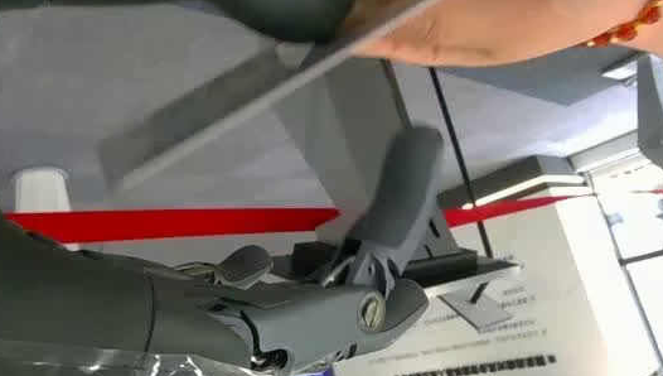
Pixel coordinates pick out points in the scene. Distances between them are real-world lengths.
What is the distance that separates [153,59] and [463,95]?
6.285 ft

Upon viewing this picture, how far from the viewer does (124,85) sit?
2.089 m

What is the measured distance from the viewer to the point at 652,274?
5.704 m

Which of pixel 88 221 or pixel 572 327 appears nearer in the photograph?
pixel 88 221

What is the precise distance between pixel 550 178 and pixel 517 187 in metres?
0.321

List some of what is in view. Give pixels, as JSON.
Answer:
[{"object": "ID card", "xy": [285, 83]}]

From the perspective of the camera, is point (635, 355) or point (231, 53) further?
point (635, 355)

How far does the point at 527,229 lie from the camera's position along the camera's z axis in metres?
5.413

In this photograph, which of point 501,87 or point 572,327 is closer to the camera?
point 501,87

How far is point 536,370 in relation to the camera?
524.2 centimetres

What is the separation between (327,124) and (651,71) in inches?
119.23

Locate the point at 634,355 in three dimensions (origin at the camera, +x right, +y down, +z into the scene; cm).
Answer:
(281.4, 155.0, 517.2)

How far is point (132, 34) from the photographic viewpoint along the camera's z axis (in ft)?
5.865

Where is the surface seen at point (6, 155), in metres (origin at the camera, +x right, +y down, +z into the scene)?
(-1.469, -0.145, 2.392)

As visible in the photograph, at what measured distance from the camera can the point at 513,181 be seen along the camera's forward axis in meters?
5.568

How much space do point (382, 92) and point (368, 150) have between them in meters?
0.206

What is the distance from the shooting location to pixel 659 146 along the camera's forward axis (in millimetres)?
3263

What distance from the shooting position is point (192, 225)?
93.4 cm
